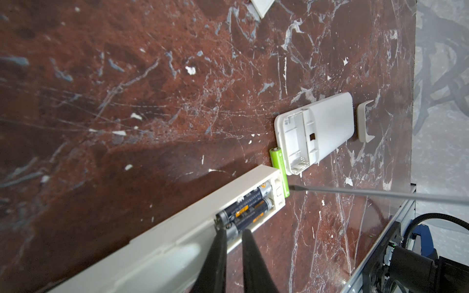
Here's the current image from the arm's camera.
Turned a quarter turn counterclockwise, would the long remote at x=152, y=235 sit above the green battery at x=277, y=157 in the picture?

No

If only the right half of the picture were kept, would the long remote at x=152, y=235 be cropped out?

Yes

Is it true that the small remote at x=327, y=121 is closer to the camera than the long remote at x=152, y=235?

No

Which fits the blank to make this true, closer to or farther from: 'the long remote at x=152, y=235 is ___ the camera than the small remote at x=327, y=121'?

Closer to

